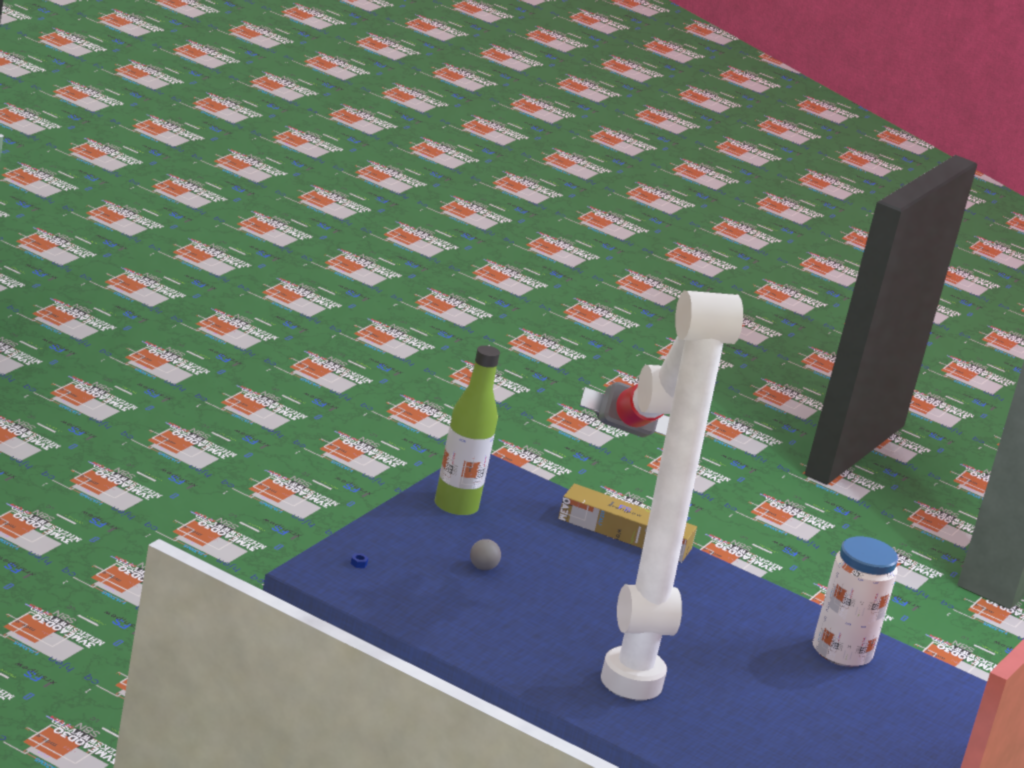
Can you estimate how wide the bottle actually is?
0.2 ft
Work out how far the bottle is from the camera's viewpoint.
13.1 ft
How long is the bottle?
0.8 ft
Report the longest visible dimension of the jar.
0.5 ft
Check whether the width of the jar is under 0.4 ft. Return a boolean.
true
